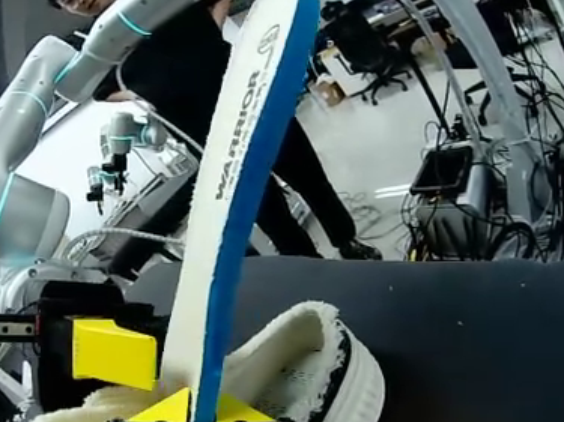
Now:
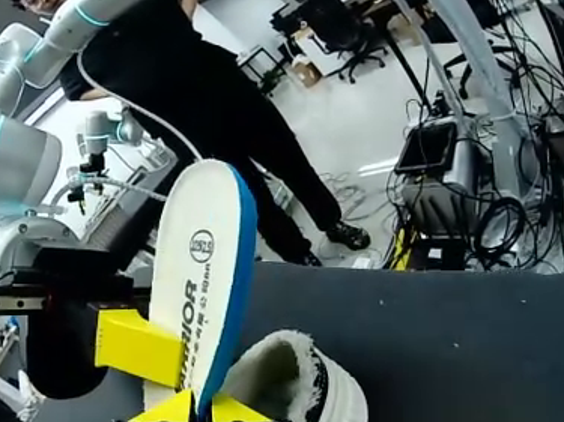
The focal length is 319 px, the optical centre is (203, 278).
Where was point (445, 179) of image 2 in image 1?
[459, 201]
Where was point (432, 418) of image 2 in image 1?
[438, 388]
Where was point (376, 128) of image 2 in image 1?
[395, 150]
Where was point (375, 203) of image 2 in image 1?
[389, 224]
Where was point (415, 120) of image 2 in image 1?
[433, 143]
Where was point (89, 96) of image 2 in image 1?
[116, 98]
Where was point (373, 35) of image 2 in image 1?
[398, 58]
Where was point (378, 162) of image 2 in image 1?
[395, 185]
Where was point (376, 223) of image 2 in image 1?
[389, 243]
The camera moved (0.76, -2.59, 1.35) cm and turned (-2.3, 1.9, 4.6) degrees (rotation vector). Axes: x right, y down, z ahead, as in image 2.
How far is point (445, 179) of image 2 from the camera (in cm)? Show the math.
Same point in image 1: (459, 201)
Lens distortion: too large to triangulate
Estimated depth ~ 67.2 cm
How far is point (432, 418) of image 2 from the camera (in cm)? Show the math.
Same point in image 1: (438, 388)
Lens distortion: too large to triangulate
Estimated depth ~ 11.0 cm
